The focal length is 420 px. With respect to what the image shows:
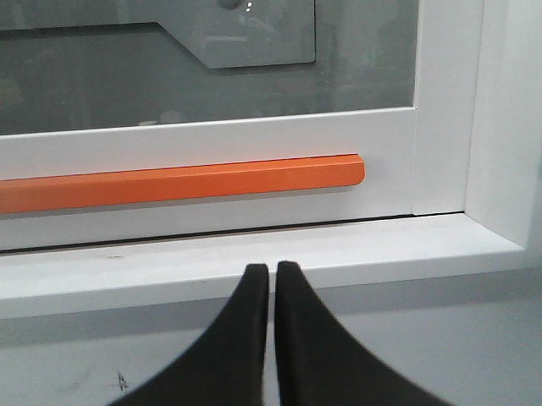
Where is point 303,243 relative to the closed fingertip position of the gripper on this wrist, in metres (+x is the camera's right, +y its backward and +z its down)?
(0.029, -0.257, 0.018)

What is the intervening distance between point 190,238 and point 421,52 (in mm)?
266

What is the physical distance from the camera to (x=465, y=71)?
0.37 meters

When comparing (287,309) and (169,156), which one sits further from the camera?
(169,156)

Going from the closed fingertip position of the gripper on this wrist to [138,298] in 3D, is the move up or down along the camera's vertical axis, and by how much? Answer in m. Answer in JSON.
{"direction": "down", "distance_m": 0.057}

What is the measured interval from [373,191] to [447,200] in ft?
0.26

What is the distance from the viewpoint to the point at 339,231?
39.3 cm

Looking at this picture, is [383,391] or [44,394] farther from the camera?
[44,394]

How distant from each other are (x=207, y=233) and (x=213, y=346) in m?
0.33

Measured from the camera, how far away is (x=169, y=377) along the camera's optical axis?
0.06m

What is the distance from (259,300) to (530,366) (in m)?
0.42

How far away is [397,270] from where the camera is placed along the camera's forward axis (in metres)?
0.36

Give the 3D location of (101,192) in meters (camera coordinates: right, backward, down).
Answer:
(-0.141, -0.348, 0.002)

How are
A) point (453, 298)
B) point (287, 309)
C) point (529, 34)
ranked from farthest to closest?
point (453, 298), point (529, 34), point (287, 309)

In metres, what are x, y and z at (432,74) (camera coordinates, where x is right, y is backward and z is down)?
(0.142, -0.371, -0.102)

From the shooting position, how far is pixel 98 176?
0.36m

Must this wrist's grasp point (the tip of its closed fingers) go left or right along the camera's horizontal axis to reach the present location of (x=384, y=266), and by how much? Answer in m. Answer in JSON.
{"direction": "right", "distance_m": 0.096}

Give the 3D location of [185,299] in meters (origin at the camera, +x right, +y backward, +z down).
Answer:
(-0.071, -0.346, 0.090)

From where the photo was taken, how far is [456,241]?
0.38 meters

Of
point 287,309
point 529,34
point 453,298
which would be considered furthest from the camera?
point 453,298

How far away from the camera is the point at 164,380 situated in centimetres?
6.4

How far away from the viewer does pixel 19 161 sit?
353mm

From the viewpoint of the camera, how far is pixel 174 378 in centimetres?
6.4

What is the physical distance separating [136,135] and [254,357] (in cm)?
31.6

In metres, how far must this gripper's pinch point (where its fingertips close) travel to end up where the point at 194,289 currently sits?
0.24

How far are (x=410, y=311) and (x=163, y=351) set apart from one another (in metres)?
0.22

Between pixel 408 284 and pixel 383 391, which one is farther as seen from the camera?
pixel 408 284
